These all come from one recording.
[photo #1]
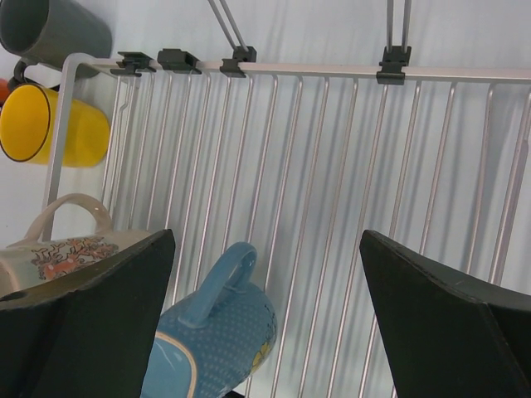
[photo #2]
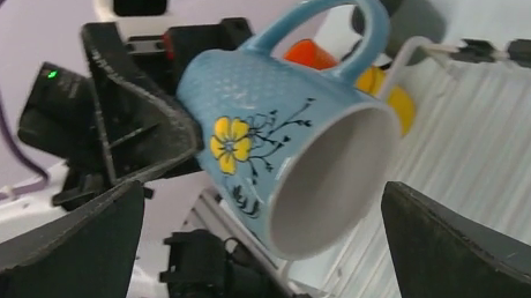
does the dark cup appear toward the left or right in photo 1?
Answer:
left
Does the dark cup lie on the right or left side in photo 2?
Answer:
right
